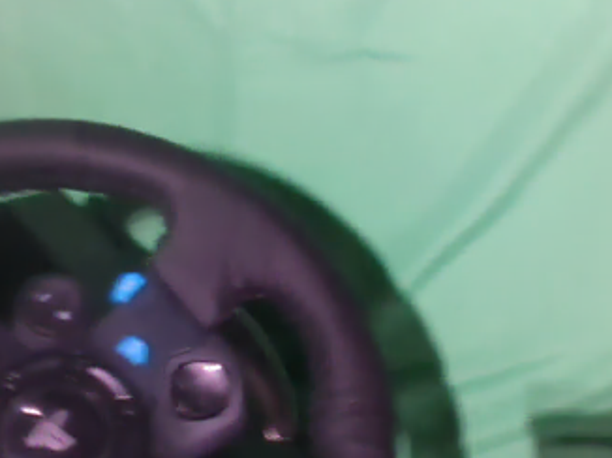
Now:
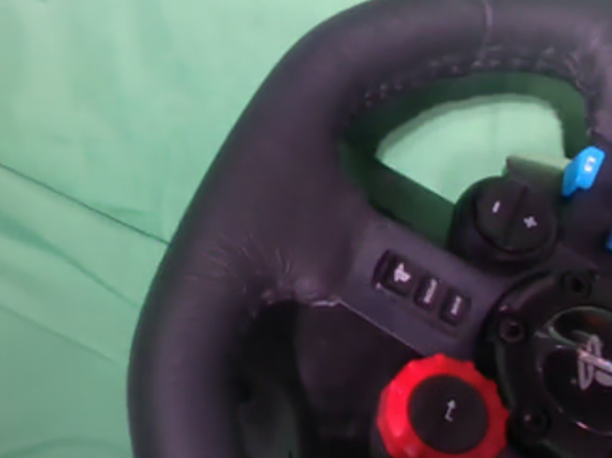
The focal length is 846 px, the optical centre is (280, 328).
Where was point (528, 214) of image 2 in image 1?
[67, 309]
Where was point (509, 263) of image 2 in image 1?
[37, 340]
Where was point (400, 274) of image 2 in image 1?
out of view
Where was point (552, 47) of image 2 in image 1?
[146, 190]
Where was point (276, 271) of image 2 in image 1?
out of view
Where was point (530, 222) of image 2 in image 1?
[65, 315]
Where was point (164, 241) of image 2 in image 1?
out of view
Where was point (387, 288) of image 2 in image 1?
out of view
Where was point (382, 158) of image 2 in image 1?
[130, 227]
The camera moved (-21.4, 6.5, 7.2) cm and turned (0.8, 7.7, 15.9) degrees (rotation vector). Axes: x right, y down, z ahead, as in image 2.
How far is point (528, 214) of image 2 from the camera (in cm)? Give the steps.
In image 1: (67, 309)
Lens distortion: small
Corrected for the turn = (67, 309) rotated by (-0.8, -7.7, -15.9) degrees = (-53, 398)
Parallax in x = -53 - 528 = -581 px
Pixels from centre = -53 - 280 = -333 px
Depth = (focal length × move right - pixels from centre × move ahead) / parallax = (846 × (-21.4) - (-333) × 7.2) / (-581) = (-18104.4 - (-2397.6)) / (-581) = -15706.8 / (-581) = 27.0 cm
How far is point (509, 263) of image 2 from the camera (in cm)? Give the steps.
In image 1: (37, 340)
Lens distortion: small
Corrected for the turn = (37, 340) rotated by (-0.8, -7.7, -15.9) degrees = (-75, 438)
Parallax in x = -75 - 509 = -584 px
Pixels from centre = -75 - 280 = -355 px
Depth = (focal length × move right - pixels from centre × move ahead) / parallax = (846 × (-21.4) - (-355) × 7.2) / (-584) = (-18104.4 - (-2556)) / (-584) = -15548.4 / (-584) = 26.6 cm
